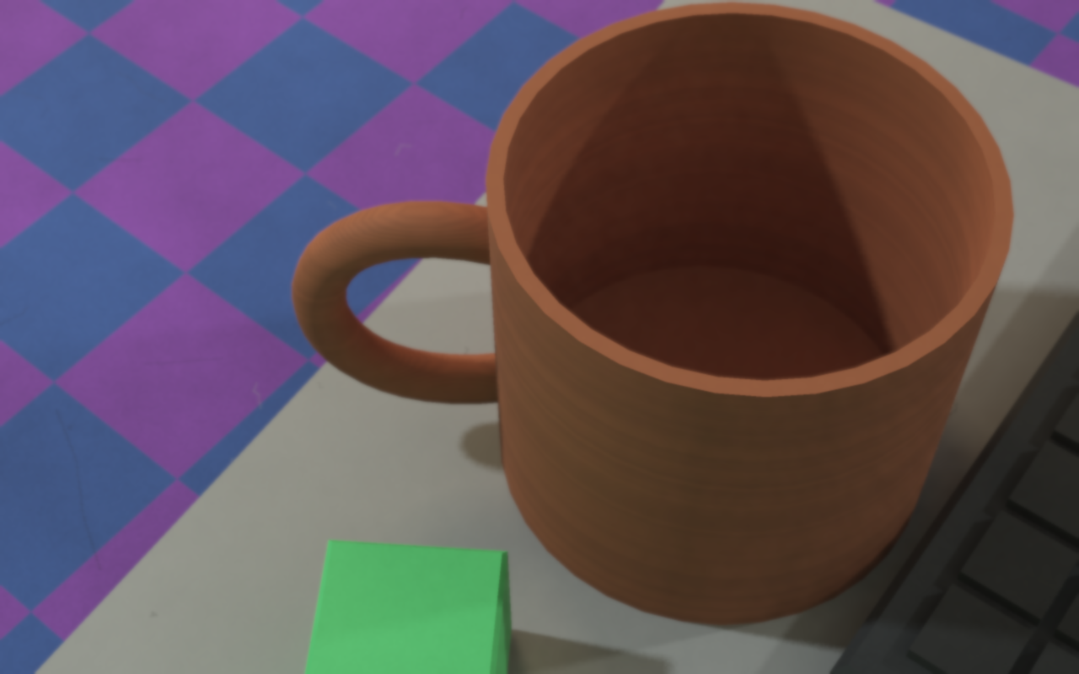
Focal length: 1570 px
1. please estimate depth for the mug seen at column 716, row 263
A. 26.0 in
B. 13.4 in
B
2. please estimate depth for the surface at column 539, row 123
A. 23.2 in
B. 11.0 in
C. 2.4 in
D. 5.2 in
B
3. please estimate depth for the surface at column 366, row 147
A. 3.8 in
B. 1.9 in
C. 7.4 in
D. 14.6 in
D
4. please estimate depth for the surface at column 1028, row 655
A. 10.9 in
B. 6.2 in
A
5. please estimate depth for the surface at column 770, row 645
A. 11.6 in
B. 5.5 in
A
